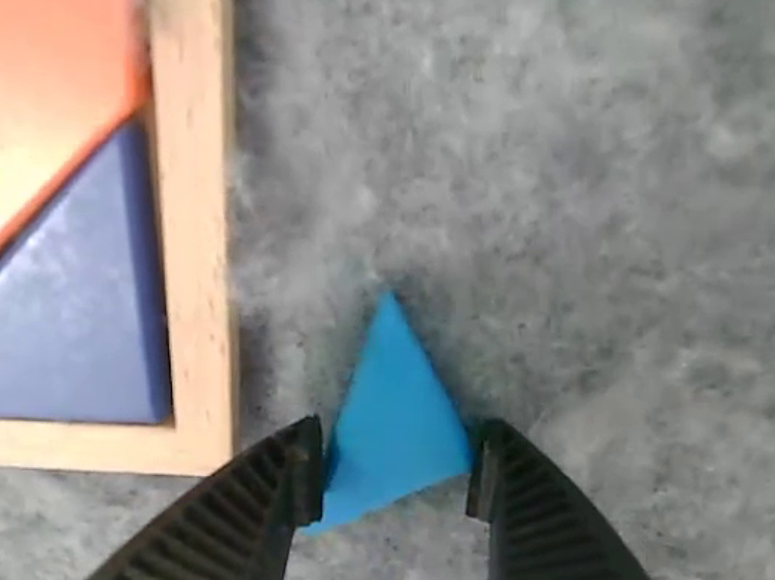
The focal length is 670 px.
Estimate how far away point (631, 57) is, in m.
0.101
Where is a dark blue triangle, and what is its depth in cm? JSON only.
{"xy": [80, 306], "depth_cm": 11.5}
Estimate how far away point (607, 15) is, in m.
0.099
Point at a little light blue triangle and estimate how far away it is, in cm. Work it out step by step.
Pixel: (394, 386)
Endpoints: (341, 411), (471, 452)
Apparent span = √((471 − 341)² + (452 − 411)²) = 136 px
Physical span ≈ 2.5 cm
Distance = focal length × physical span / apparent span = 670 × 2.5 / 136 = 12.3 cm
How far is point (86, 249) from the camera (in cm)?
11.2
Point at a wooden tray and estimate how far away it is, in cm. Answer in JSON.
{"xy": [195, 200], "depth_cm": 10.8}
